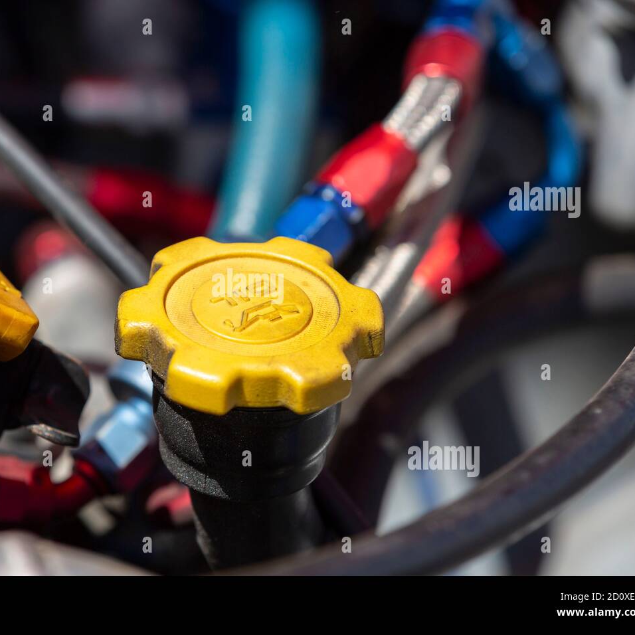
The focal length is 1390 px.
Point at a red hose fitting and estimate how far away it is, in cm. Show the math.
Position in the image: (371, 171)
Edge pixels: (351, 198), (400, 137)
Apparent size = sqrt((400 - 351)^2 + (198 - 137)^2) = 78 px
True size ≈ 2.4 cm
Depth = focal length * true size / apparent size = 1390 * 2.4 / 78 = 42.8 cm
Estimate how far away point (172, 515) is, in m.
0.410
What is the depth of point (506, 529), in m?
0.300
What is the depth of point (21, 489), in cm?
38.8
